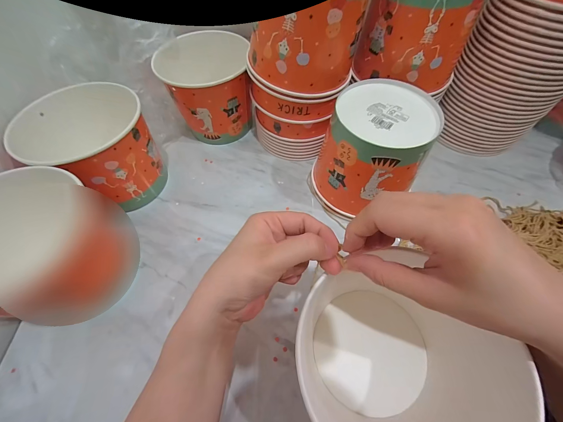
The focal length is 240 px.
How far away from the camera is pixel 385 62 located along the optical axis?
35.0 centimetres

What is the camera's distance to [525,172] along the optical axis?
1.419ft

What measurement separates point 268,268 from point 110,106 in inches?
16.20

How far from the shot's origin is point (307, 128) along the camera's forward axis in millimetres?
402

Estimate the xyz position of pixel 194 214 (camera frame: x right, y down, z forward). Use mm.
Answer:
(-143, 5, 400)

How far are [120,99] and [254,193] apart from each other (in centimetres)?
27.7

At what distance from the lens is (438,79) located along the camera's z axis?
360 millimetres

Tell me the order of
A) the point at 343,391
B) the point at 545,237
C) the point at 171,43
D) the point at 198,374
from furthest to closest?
the point at 171,43 → the point at 545,237 → the point at 343,391 → the point at 198,374

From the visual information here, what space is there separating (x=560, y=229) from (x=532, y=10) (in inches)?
11.64

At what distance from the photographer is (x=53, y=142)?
33.2 cm

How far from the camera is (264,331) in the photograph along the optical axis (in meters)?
0.320

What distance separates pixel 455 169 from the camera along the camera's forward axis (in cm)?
43.3

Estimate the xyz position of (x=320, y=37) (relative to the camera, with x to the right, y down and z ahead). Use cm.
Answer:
(4.7, -20.7, 29.0)

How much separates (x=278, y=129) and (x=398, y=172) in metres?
0.204

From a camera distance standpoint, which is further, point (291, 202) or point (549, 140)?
point (549, 140)

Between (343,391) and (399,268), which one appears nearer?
(399,268)

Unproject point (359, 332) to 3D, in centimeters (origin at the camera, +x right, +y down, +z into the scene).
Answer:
(9.6, 14.9, 29.8)

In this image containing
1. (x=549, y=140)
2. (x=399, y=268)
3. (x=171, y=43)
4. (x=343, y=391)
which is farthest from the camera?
(x=549, y=140)

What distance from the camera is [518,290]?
0.130 meters

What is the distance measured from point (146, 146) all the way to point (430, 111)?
393 mm

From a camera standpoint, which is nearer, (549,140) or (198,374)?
(198,374)

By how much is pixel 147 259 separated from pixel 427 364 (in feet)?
1.281

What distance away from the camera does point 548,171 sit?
426mm
